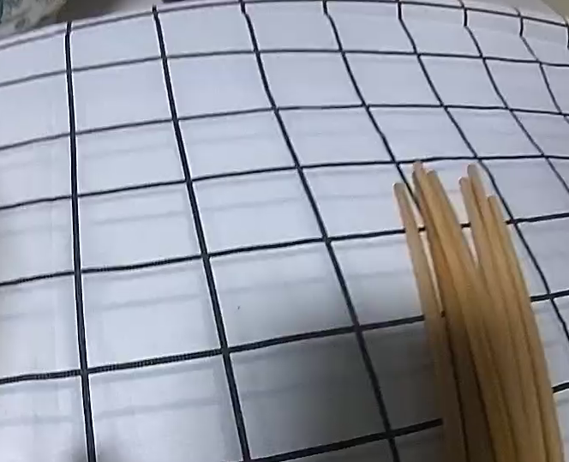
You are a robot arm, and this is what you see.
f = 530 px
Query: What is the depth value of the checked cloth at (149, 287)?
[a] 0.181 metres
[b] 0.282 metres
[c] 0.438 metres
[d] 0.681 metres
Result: [a] 0.181 metres
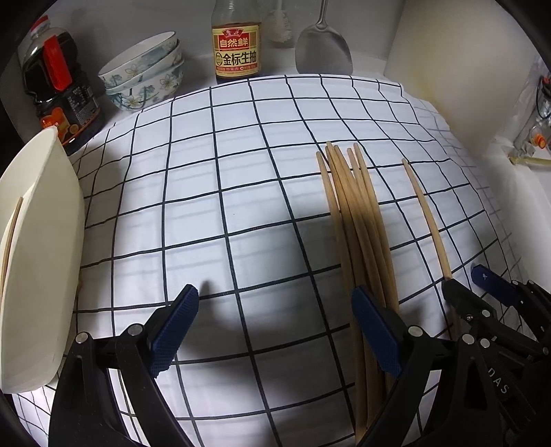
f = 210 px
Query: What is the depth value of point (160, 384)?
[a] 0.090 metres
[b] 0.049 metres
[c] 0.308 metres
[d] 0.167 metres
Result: [a] 0.090 metres
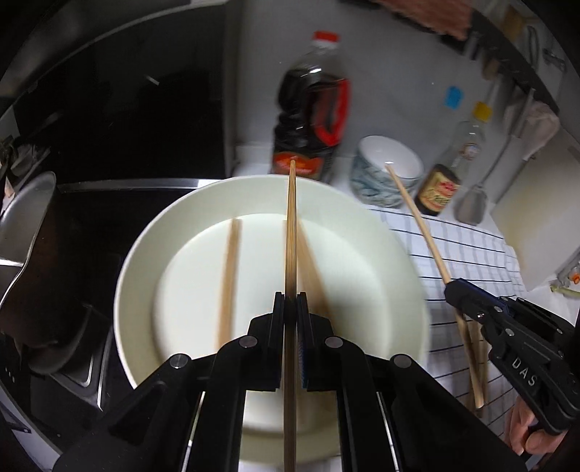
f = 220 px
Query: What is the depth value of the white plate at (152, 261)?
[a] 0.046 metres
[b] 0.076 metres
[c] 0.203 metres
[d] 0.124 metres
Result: [c] 0.203 metres
